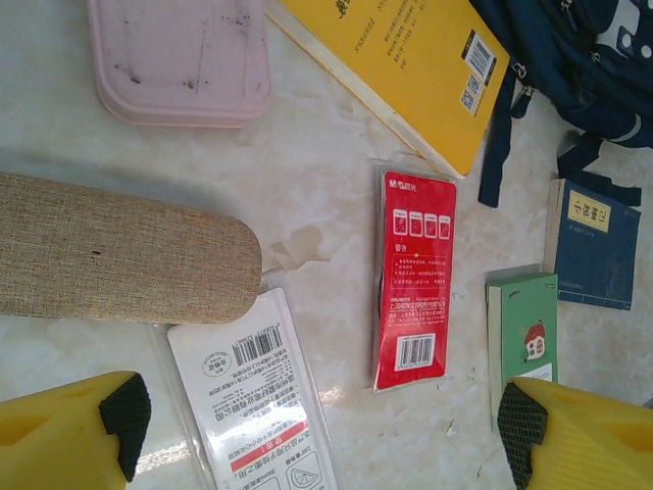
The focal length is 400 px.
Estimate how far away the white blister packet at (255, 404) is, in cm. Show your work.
Physical size ≈ 7.6 cm
Opposite edges: (196, 424), (311, 387)
Size in pixels = √((311 − 196)² + (424 − 387)²) = 121 px
Depth = focal length × physical size ÷ size in pixels = 400 × 7.6 ÷ 121 = 25.1 cm
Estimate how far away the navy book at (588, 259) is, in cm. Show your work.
Physical size ≈ 12.4 cm
Opposite edges: (584, 303), (595, 193)
Size in pixels = √((595 − 584)² + (303 − 193)²) = 111 px
Depth = focal length × physical size ÷ size in pixels = 400 × 12.4 ÷ 111 = 44.7 cm
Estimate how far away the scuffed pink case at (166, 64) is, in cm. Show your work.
Physical size ≈ 8.9 cm
Opposite edges: (94, 64), (268, 64)
Size in pixels = 268 − 94 = 174 px
Depth = focal length × physical size ÷ size in pixels = 400 × 8.9 ÷ 174 = 20.5 cm
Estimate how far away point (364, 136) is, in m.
0.301
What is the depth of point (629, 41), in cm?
43.1
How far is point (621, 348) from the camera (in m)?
0.508
